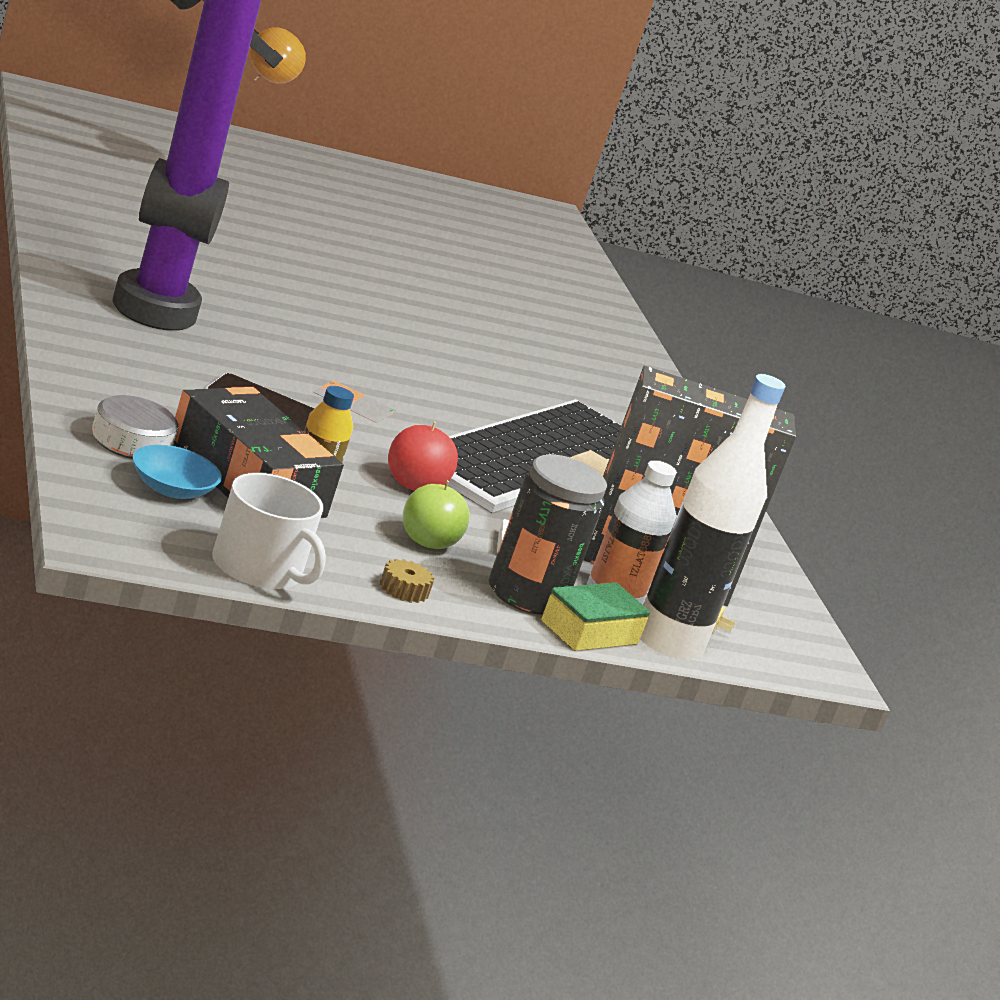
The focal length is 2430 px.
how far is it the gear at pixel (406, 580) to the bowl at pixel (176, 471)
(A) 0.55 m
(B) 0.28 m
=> B
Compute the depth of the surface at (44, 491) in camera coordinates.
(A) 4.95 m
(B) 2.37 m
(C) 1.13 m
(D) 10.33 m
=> B
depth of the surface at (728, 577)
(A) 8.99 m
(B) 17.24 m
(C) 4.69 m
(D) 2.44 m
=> D
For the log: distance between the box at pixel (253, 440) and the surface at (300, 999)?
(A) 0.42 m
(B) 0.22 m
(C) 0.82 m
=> C
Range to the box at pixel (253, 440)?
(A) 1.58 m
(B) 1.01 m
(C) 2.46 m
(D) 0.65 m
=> C
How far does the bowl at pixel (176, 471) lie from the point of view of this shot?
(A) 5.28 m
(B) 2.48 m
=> B
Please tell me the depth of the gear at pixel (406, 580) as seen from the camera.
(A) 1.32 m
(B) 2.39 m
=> B
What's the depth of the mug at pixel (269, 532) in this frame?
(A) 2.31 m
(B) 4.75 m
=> A
